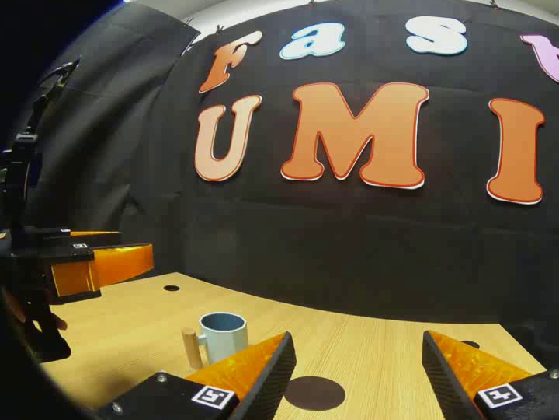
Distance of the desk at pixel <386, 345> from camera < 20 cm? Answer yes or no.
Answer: no
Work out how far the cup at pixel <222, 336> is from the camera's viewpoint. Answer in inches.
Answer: ~11.7 in
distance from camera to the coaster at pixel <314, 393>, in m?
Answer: ~0.255 m
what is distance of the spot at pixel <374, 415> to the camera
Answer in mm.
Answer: ~191 mm
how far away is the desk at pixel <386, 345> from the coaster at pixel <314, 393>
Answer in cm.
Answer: ~22.3 cm
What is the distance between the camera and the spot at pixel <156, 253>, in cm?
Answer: ~94.0 cm
